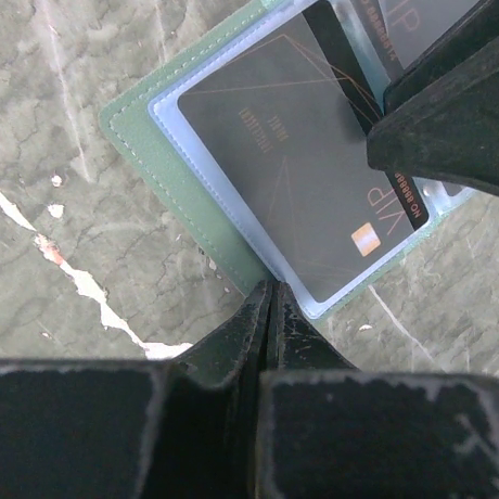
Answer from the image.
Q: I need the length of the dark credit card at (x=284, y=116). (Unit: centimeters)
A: about 8.3 cm
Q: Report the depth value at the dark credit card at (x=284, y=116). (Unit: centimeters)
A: about 13.0 cm
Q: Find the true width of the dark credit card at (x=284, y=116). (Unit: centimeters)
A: about 5.3 cm
